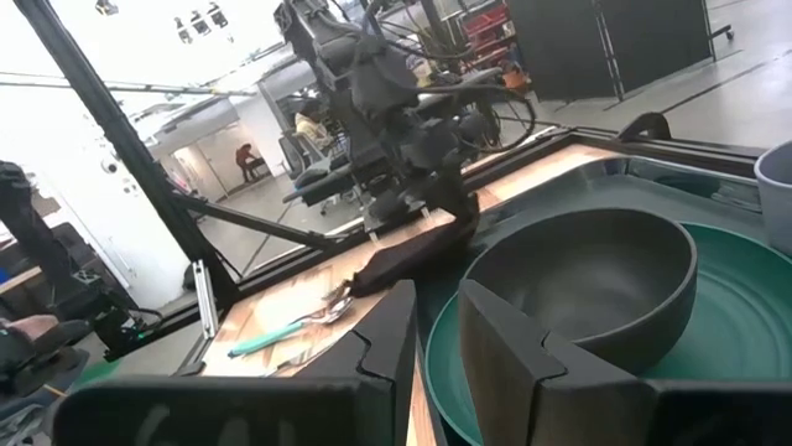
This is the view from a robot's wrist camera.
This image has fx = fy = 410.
Query: Left or right of the gripper: the dark bowl near (x=592, y=270)?
Result: right
Query: Quick check: fingertips to the dark bowl near (x=592, y=270), along the approach axis, how far in m?
Result: about 0.195 metres
